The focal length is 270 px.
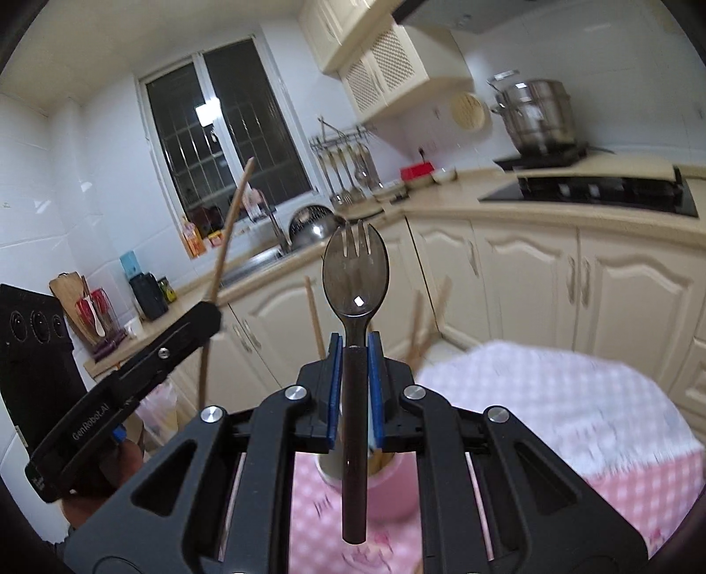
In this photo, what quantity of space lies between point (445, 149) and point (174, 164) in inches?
65.78

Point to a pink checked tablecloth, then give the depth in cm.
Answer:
(551, 411), 22.6 cm

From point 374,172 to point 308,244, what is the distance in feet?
2.580

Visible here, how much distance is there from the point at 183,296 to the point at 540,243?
1620 millimetres

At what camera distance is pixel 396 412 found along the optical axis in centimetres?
7.1

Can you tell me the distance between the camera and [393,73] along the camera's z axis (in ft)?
3.563

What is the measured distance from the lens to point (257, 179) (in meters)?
1.538

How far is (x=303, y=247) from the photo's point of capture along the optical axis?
1.223 meters

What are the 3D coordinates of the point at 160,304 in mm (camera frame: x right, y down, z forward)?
(-956, 161, 1082)

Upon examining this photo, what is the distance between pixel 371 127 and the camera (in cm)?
163.5

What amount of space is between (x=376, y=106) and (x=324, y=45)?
54.1 cm

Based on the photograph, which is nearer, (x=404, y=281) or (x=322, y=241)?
(x=322, y=241)

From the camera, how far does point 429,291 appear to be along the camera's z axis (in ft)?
4.378

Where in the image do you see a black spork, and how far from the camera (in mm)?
(356,274), 132 mm

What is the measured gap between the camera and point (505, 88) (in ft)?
2.122

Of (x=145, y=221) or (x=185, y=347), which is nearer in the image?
(x=185, y=347)

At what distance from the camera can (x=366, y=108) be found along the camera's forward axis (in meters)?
1.447

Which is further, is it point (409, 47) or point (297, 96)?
point (297, 96)

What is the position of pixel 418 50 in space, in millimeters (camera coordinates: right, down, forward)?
(277, -977, 882)
